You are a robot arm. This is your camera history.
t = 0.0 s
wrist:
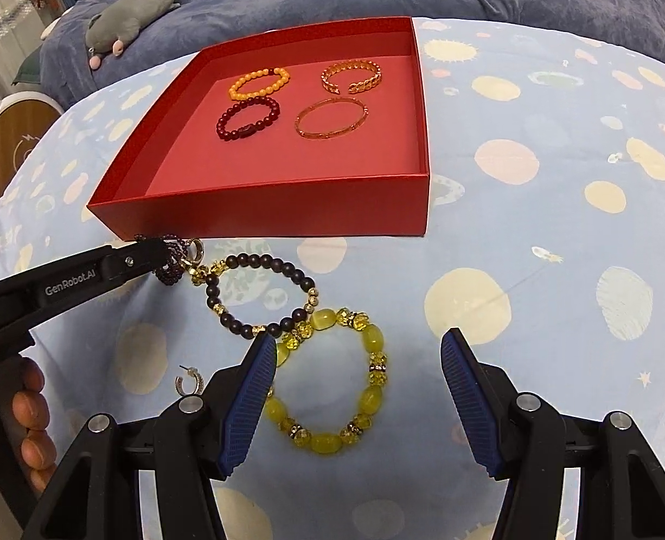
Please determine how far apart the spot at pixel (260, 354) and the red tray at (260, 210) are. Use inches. 4.0 inches
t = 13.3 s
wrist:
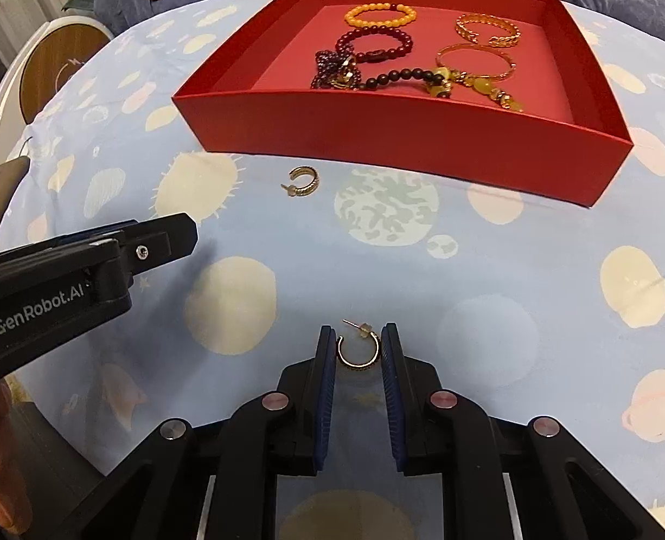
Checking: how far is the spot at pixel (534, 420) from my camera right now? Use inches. 2.6 inches
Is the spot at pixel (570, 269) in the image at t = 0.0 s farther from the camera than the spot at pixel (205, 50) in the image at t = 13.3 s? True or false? false
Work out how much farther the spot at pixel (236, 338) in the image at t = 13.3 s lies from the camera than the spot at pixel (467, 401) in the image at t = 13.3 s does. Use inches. 2.7 inches
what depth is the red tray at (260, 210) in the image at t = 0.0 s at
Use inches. 7.2 inches
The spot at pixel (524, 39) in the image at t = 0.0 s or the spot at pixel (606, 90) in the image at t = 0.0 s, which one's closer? the spot at pixel (606, 90) in the image at t = 0.0 s
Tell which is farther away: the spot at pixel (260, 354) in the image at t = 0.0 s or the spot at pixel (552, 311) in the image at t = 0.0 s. the spot at pixel (552, 311) in the image at t = 0.0 s
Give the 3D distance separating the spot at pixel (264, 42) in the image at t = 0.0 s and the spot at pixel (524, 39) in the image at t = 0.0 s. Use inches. 12.6 inches
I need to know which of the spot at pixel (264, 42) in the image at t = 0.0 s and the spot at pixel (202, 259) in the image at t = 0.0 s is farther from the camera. the spot at pixel (264, 42) in the image at t = 0.0 s
